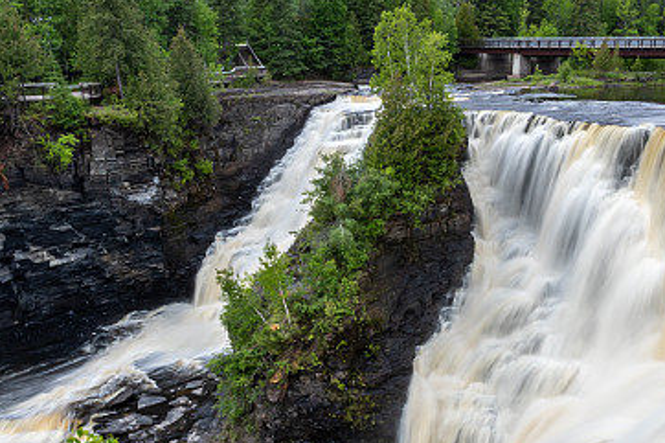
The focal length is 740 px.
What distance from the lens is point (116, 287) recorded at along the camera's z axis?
32940 millimetres

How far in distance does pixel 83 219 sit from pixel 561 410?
23365 millimetres

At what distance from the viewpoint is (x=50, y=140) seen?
33980 mm

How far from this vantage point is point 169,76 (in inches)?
1425

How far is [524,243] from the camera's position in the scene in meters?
23.8

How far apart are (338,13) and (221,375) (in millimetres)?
38789

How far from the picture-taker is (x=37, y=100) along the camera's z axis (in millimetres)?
35379

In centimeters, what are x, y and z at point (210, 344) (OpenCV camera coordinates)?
(-432, 448, 2718)

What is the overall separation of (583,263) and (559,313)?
172 cm

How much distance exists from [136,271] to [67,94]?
323 inches

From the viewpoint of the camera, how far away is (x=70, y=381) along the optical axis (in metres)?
27.1

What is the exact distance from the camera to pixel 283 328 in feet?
69.7

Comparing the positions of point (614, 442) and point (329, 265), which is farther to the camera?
point (329, 265)

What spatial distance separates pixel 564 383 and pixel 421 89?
39.0ft

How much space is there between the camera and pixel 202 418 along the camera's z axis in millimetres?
21439

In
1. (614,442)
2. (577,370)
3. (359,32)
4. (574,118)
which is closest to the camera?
(614,442)

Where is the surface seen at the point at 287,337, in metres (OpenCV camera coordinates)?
(-1.22, 3.27, 20.93)

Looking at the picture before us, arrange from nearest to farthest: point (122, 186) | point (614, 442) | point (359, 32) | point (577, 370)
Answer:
1. point (614, 442)
2. point (577, 370)
3. point (122, 186)
4. point (359, 32)

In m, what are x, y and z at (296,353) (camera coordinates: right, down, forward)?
(-0.95, 3.68, 20.58)

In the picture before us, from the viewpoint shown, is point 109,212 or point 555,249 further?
point 109,212

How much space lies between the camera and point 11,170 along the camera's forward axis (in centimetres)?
3330

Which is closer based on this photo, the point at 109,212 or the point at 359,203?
the point at 359,203

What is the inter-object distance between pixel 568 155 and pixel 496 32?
4673cm
